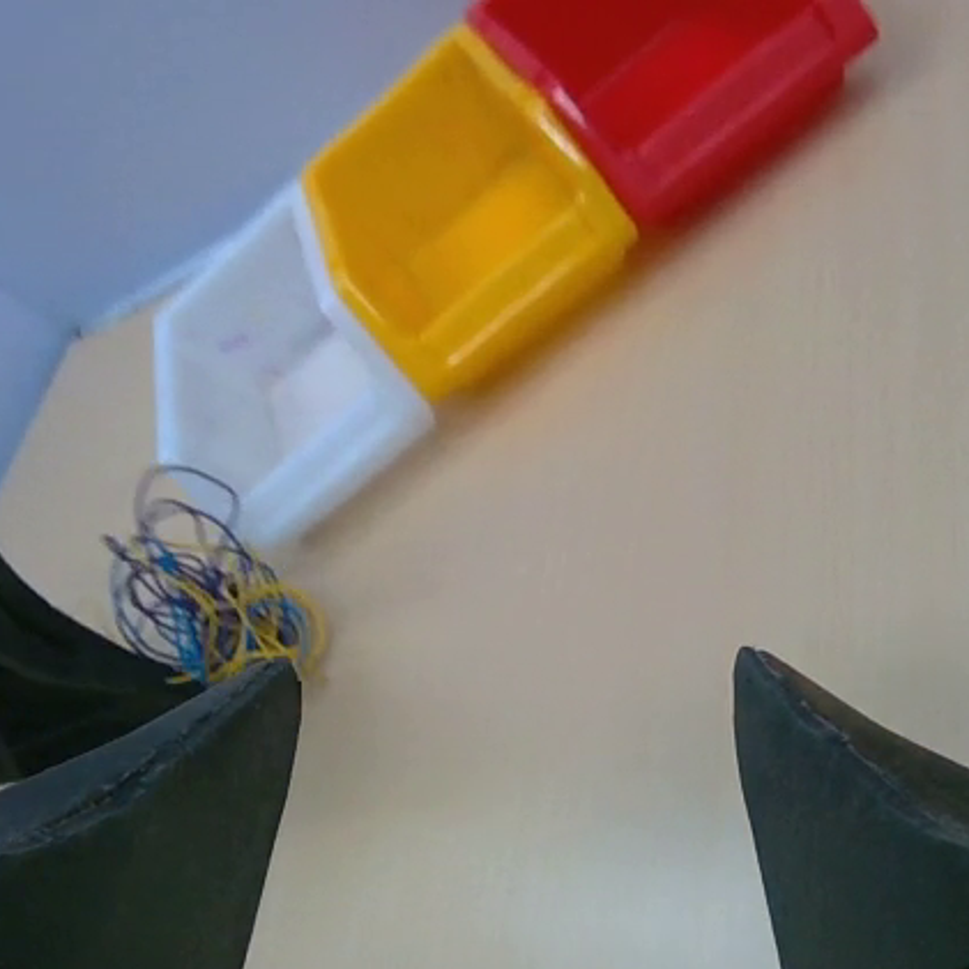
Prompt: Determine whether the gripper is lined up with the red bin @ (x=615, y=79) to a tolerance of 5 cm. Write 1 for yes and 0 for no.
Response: 0

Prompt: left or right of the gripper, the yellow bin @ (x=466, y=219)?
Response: left

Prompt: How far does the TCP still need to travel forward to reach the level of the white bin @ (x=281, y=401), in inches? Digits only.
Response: 13.4

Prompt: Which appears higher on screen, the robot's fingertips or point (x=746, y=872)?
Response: the robot's fingertips

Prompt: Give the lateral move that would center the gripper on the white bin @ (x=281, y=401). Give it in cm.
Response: 15.1 left

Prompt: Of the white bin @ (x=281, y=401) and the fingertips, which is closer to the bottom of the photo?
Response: the fingertips

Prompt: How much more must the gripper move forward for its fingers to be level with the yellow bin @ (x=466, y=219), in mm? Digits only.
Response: 404

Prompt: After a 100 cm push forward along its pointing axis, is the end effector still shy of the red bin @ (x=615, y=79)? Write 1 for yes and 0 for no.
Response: 0

